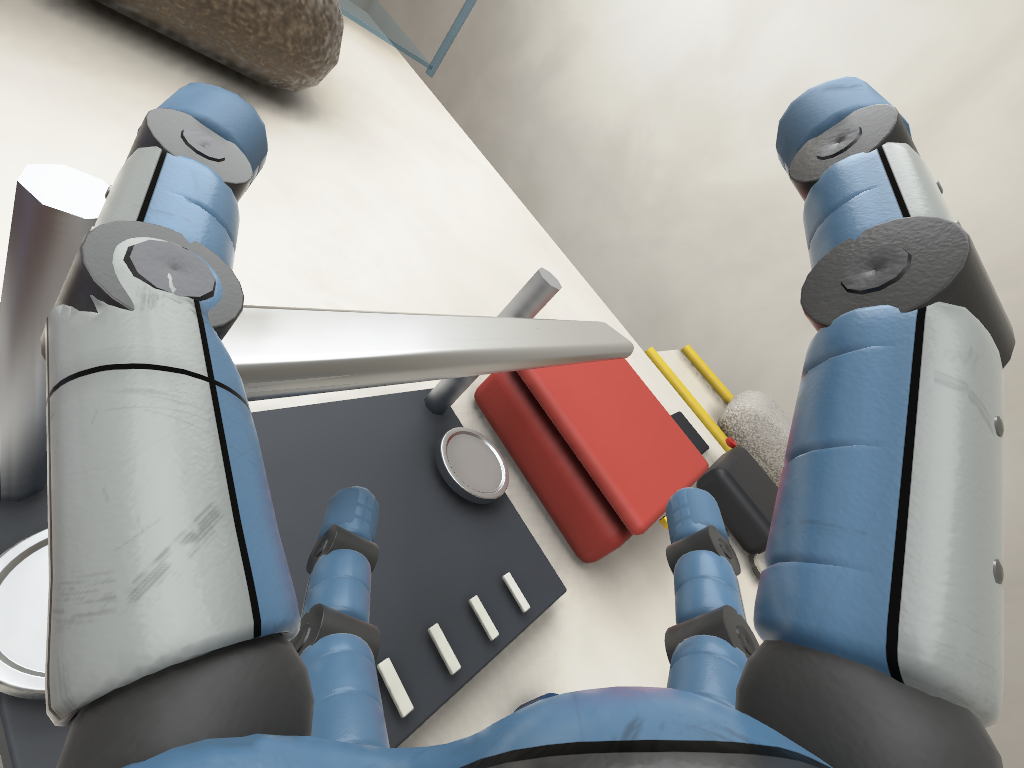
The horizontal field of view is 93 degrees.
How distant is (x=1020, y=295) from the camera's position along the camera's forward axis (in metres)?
1.24

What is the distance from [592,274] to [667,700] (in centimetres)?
195.2

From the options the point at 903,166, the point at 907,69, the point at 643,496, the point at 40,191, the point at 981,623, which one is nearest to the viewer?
the point at 981,623

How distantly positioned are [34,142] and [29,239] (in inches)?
14.64

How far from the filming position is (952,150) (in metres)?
1.29

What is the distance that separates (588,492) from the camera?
0.47 m

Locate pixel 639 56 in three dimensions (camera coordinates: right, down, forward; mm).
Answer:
(457, -1174, 1731)

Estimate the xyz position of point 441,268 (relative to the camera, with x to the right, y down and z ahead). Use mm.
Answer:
(-102, -167, 700)

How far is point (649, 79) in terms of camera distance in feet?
5.64

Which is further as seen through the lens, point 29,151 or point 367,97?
point 367,97

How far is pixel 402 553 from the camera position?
1.084ft

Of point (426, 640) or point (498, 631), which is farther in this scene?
point (498, 631)

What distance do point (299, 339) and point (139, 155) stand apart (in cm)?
7.4

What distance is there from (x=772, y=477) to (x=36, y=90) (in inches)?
47.88

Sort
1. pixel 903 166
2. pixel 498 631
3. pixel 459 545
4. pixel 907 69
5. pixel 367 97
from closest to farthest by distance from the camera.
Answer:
pixel 903 166
pixel 498 631
pixel 459 545
pixel 367 97
pixel 907 69

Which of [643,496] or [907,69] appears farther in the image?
[907,69]

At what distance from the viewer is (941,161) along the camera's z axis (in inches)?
51.36

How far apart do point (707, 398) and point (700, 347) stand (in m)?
0.47

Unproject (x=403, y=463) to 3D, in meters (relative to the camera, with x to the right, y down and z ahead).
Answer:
(-0.086, 0.063, 0.383)

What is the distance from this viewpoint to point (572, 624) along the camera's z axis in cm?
42.3

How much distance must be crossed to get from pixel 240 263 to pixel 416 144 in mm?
659

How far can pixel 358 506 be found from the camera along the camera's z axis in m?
0.17

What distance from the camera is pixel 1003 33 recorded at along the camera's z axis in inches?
47.99
